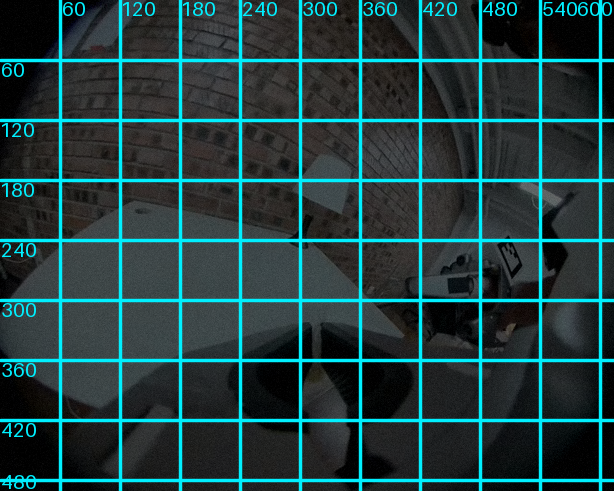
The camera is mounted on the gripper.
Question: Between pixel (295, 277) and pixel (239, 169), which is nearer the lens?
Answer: pixel (295, 277)

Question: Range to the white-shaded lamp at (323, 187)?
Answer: 47.2 cm

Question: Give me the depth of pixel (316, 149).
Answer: 55.9 cm

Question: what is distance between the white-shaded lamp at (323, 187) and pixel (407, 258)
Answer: 156.9 cm

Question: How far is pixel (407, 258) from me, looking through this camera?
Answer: 154.2 cm

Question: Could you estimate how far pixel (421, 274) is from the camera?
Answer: 228.3 cm

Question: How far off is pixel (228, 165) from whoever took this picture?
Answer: 44.9 cm

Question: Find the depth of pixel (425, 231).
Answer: 147.6 cm

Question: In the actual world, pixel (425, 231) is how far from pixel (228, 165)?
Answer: 197.3 cm

